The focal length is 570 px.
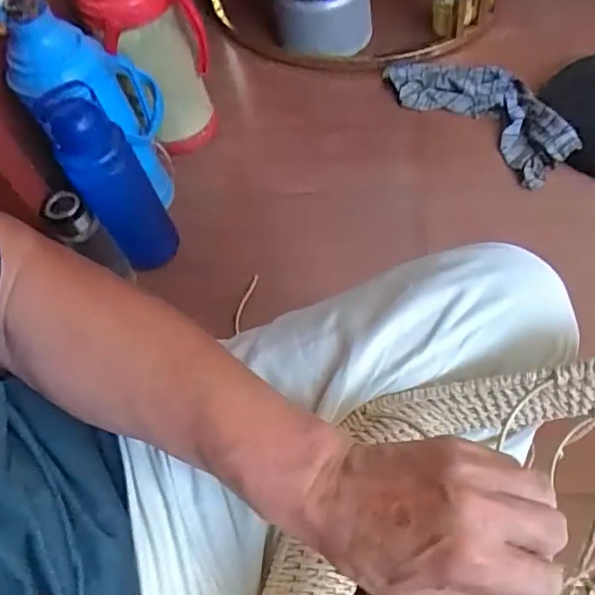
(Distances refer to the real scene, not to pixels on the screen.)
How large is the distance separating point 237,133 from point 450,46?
0.498m

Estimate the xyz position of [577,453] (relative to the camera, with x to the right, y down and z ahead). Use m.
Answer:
(0.395, 0.220, 0.730)

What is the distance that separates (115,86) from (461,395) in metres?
0.824

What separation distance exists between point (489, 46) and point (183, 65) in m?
0.697

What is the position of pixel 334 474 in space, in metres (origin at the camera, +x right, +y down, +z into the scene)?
(0.022, 0.097, 0.297)

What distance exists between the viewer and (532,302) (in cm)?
37.1

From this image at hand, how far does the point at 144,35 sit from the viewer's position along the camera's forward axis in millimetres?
1066

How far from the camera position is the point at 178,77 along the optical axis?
111.2 centimetres

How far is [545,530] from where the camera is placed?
0.258 metres

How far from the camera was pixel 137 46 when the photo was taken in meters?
1.076

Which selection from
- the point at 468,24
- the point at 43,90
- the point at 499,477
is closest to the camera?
the point at 499,477

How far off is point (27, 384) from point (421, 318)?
25.3cm

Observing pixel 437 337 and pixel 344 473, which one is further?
pixel 437 337

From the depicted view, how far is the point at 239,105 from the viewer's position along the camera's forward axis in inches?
52.04

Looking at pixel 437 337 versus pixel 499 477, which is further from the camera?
pixel 437 337

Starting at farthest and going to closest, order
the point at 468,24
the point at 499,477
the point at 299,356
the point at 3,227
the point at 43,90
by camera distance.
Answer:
the point at 468,24 > the point at 43,90 > the point at 299,356 > the point at 3,227 > the point at 499,477

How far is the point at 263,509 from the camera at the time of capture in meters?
0.308

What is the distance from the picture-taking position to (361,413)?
395 millimetres

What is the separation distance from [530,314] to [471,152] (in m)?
0.875

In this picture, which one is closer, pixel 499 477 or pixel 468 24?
pixel 499 477

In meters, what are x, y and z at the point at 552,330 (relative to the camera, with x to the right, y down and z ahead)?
(0.175, 0.024, 0.365)

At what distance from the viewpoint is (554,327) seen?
1.197 feet

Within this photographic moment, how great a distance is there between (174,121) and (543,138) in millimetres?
703
